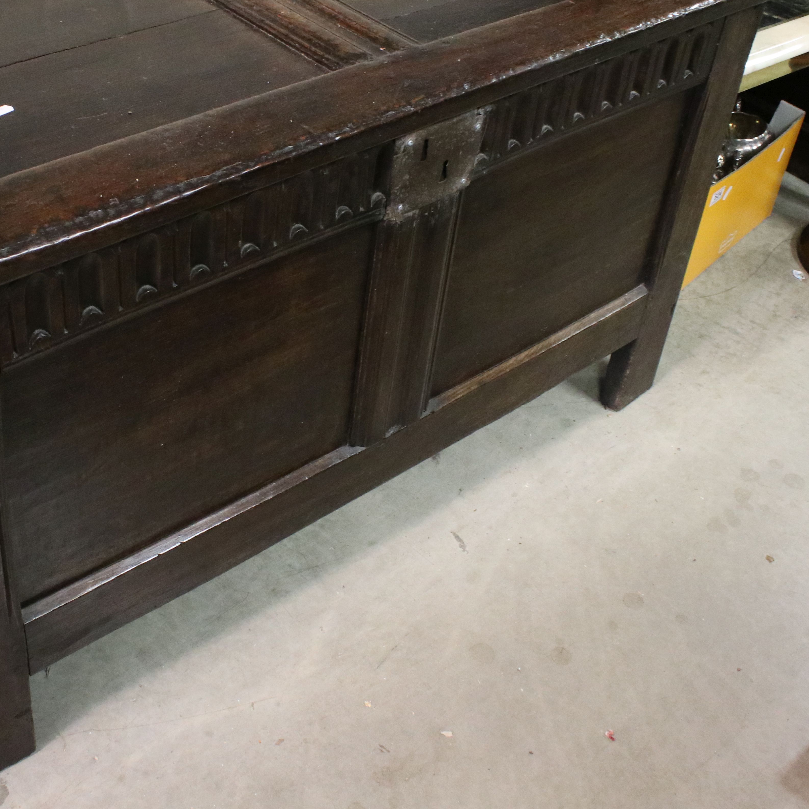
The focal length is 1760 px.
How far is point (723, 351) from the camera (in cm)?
262.7
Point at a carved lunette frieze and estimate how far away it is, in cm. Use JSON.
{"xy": [330, 198], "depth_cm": 178.1}
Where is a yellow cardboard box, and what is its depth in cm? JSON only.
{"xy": [744, 194], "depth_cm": 272.7}
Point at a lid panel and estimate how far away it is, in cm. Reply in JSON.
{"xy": [28, 68], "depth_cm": 178.3}
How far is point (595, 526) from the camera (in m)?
2.294
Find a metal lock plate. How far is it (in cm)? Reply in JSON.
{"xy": [433, 164], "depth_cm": 184.2}
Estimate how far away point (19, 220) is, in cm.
154.3
